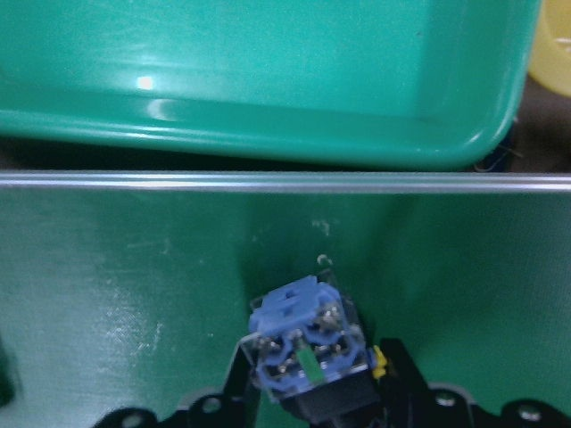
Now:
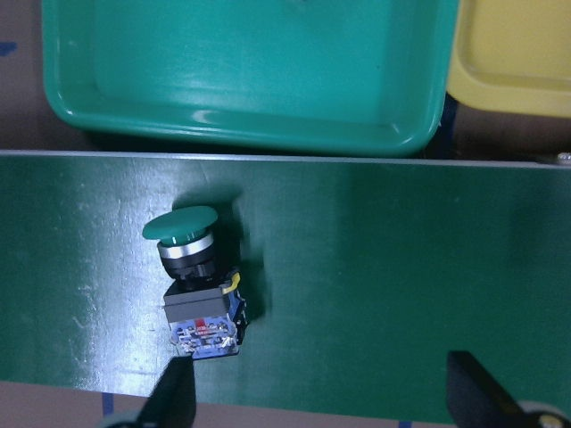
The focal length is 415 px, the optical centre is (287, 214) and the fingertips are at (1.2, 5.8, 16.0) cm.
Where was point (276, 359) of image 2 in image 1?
out of view
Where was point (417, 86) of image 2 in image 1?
[482, 64]
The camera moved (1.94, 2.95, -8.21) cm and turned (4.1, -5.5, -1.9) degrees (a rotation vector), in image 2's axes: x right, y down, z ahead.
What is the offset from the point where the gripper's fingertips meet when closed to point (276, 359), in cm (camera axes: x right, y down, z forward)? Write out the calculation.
Same point in image 1: out of view, so can't triangulate
Estimated depth ≈ 24.0 cm
Right of the camera = (x - centre x) · depth / focal length = (276 - 287) · 24.0 / 415 = -0.6 cm
Down from the camera = (y - centre y) · depth / focal length = (359 - 214) · 24.0 / 415 = 8.4 cm
From the fingertips = (right, down, depth) - fingertips = (-0.6, 8.4, 24.0) - (1.2, 5.8, 16.0) = (-1.8, 2.6, 8.0) cm
Between the fingers? no
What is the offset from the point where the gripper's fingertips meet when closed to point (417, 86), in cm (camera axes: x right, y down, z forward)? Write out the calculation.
Same point in image 1: (482, 64)
Lens distortion: small
With the camera's turn undone = (482, 64) rotated by (-4.1, 5.5, 1.9) degrees = (532, 97)
Parallax in x = 532 - 417 = 115 px
Pixels from centre = 532 - 287 = 245 px
Depth = (focal length · move right - pixels from centre · move ahead) / parallax = (415 · 1.94 - 245 · (-8.21)) / 115 = (805.1 - (-2011.45)) / 115 = 2816.55 / 115 = 24.5 cm
Right of the camera = (x - centre x) · depth / focal length = (417 - 287) · 24.5 / 415 = 7.7 cm
Down from the camera = (y - centre y) · depth / focal length = (86 - 214) · 24.5 / 415 = -7.6 cm
From the fingertips = (right, down, depth) - fingertips = (7.7, -7.6, 24.5) - (1.2, 5.8, 16.0) = (6.5, -13.4, 8.5) cm
Between the fingers? no
